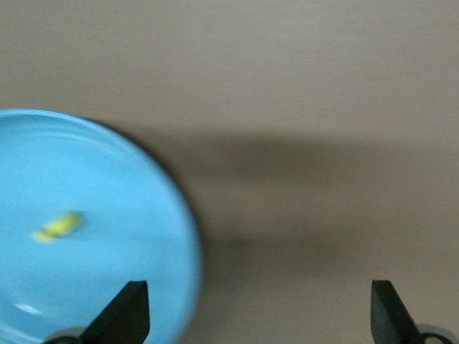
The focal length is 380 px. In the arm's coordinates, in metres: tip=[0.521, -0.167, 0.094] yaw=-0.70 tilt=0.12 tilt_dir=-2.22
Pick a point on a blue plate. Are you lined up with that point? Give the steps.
Blue plate: at (42, 165)
Going straight down, the gripper lands at: (268, 204)
Error right in the image ≈ -0.150 m
Error up in the image ≈ 0.033 m
Image right, in the arm's axes = (cos(yaw), sin(yaw)) = (cos(-0.70), sin(-0.70)) = (0.765, -0.644)
Image up, in the arm's axes = (-sin(yaw), cos(yaw)) = (0.644, 0.765)
Move = error right · image right + error up · image up = -0.150 · (0.765, -0.644) + 0.033 · (0.644, 0.765) = (-0.093, 0.122) m
Target = tip + move = (0.521, -0.167) + (-0.093, 0.122) = (0.428, -0.045) m
Distance to move = √((-0.093)² + 0.122²) = 0.153 m
Lined up (within 0.02 m)? 0.153 ≥ 0.02, so no
